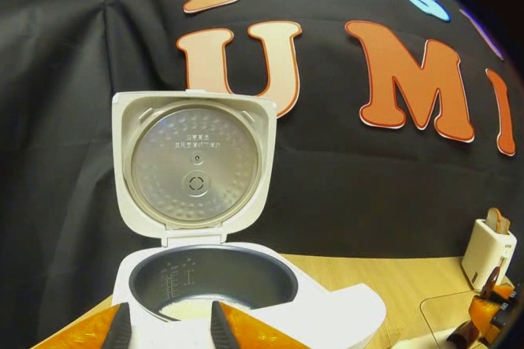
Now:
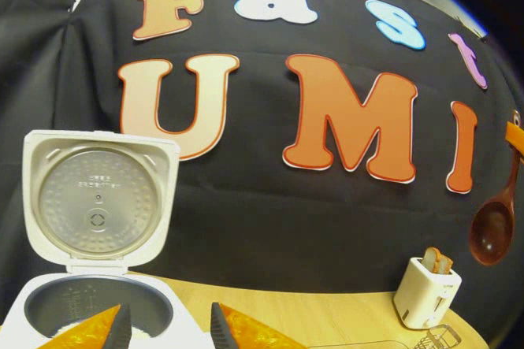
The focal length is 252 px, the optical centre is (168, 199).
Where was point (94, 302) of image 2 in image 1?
[192, 277]
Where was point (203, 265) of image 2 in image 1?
[288, 234]
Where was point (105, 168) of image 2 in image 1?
[203, 126]
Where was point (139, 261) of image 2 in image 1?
[239, 226]
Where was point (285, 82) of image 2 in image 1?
[348, 46]
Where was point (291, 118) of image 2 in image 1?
[361, 79]
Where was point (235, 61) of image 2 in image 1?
[296, 27]
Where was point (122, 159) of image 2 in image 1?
[220, 116]
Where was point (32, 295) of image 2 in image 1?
[135, 272]
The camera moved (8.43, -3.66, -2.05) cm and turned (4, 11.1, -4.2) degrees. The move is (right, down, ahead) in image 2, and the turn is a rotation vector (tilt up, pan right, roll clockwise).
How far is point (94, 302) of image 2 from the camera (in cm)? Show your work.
Same point in image 1: (192, 277)
Lens distortion: too large to triangulate
Depth ≈ 39.2 cm
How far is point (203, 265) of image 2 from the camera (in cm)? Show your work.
Same point in image 1: (288, 234)
Lens distortion: too large to triangulate
Depth ≈ 62.8 cm
